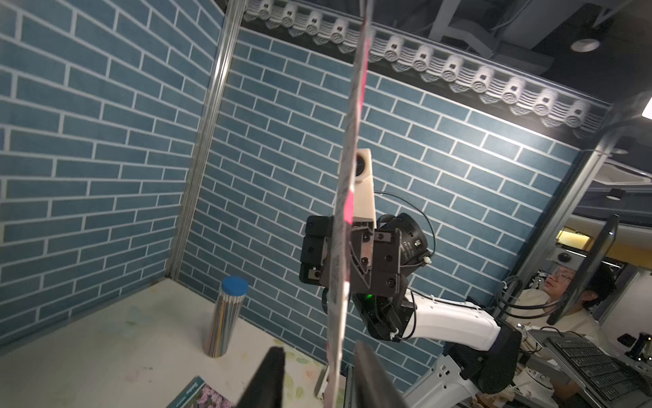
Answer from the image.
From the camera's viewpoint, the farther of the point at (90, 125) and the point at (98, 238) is the point at (98, 238).
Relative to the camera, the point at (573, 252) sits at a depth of 21.9 inches.
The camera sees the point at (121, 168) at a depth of 22.3 inches.
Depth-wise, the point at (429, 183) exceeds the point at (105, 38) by 8.0 inches.
